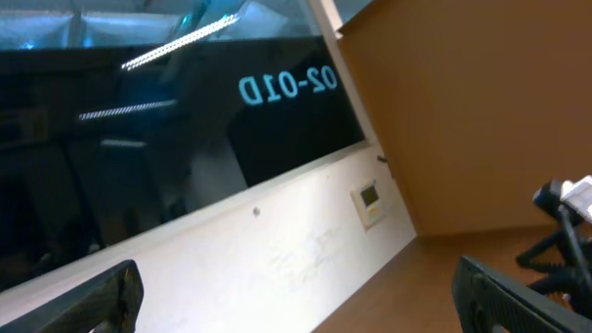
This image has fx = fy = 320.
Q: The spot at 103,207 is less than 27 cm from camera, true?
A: no
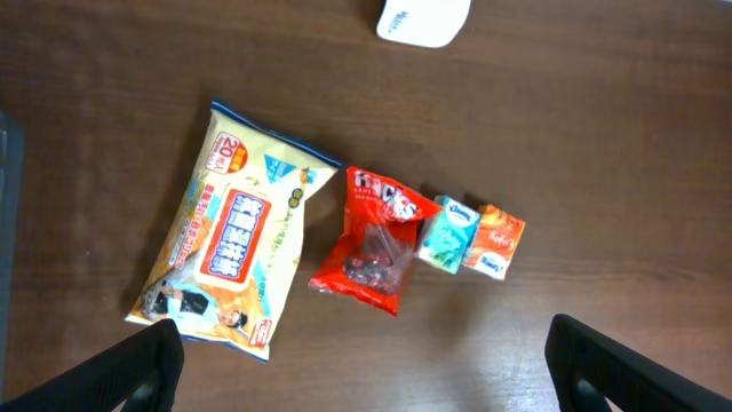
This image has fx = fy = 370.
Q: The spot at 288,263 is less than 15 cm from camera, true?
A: no
